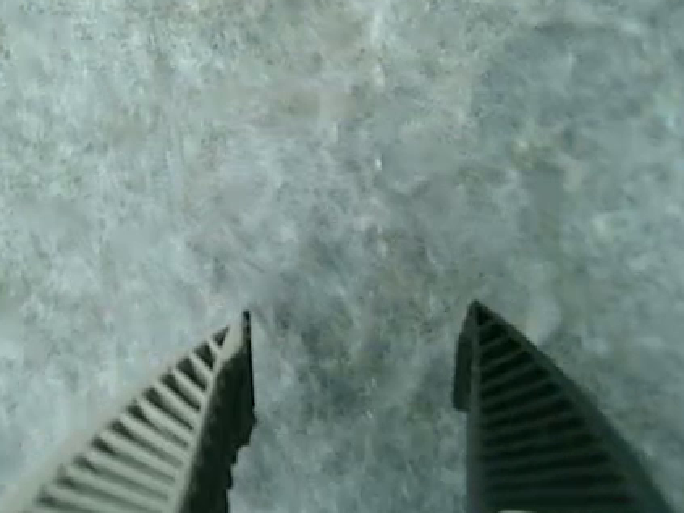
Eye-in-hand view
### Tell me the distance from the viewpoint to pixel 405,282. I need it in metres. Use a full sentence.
The distance between the camera and pixel 405,282 comes out to 0.14 m.

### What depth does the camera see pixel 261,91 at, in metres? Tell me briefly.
The z-distance from the camera to pixel 261,91 is 0.16 m.

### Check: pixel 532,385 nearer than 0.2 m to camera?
Yes

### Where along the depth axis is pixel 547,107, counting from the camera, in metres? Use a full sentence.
The distance between the camera and pixel 547,107 comes out to 0.15 m.

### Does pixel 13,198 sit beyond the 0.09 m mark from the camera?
Yes

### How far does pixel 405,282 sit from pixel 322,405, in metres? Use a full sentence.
Taking depth into account, pixel 322,405 and pixel 405,282 are 0.03 m apart.

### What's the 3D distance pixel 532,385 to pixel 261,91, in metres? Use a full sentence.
A straight line from pixel 532,385 to pixel 261,91 would be 0.09 m long.

